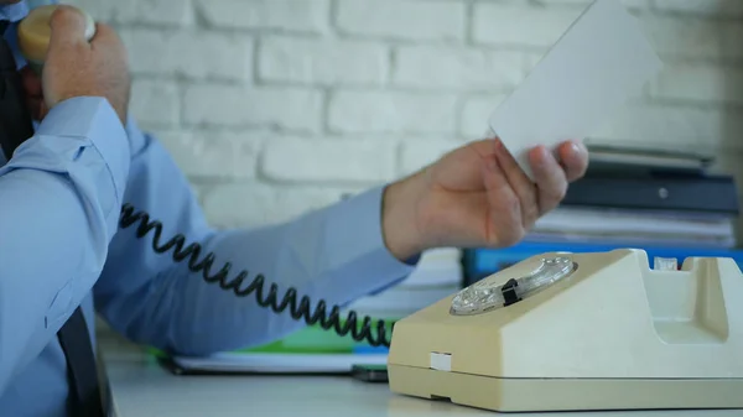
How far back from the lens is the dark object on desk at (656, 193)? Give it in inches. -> It's roughly 75.1 in from the lens.
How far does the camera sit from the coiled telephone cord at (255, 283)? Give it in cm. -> Roughly 162.8 cm from the viewpoint.
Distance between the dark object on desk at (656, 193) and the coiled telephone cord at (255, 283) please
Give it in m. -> I get 0.563 m.
